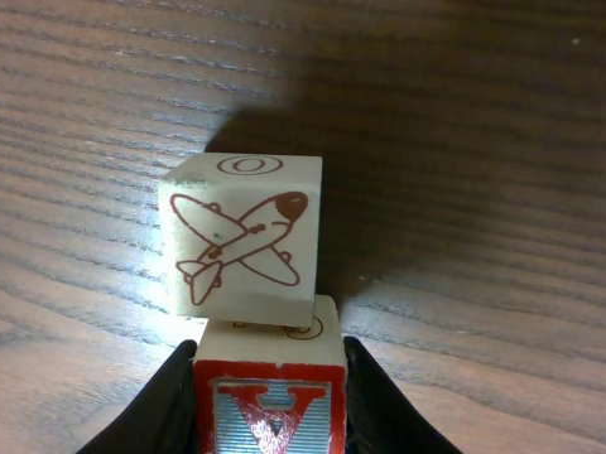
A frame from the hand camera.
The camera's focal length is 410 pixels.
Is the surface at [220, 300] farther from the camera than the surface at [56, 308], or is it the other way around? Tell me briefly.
That's the surface at [56, 308].
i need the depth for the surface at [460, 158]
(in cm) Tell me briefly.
10 cm or so.
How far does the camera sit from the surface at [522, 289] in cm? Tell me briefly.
Roughly 11 cm from the viewpoint.
